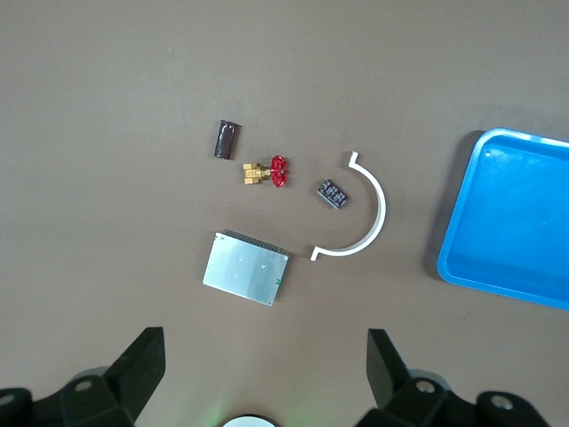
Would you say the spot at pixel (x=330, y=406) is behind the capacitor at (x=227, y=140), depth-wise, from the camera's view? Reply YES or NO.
YES
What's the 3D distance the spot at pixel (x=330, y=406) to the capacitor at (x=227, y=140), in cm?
54.8
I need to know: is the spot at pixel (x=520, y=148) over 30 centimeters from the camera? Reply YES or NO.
YES
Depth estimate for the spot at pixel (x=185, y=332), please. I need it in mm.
670
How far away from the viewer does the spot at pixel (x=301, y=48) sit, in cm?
55.8
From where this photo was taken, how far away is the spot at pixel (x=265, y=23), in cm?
55.4
